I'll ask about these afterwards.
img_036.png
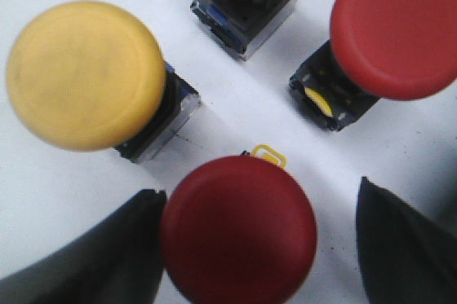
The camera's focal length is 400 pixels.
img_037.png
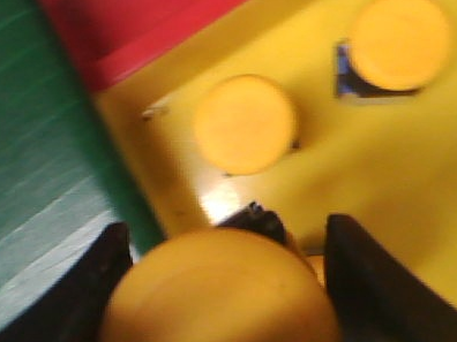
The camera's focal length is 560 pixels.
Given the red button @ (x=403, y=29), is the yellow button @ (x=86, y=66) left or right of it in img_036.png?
Left.

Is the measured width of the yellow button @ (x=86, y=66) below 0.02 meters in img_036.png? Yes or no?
No.

